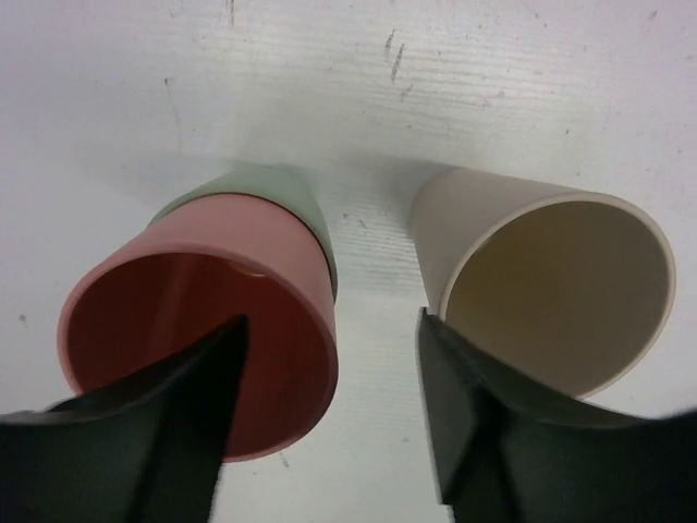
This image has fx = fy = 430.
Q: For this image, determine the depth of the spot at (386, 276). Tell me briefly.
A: 28.5 centimeters, roughly.
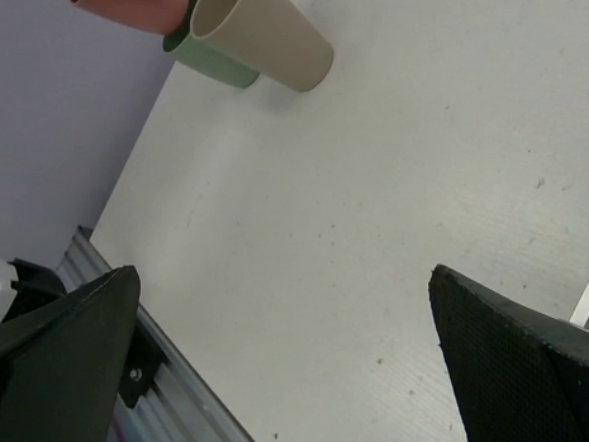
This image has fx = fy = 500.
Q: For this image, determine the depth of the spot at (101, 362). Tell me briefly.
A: 11.9 centimeters, roughly.
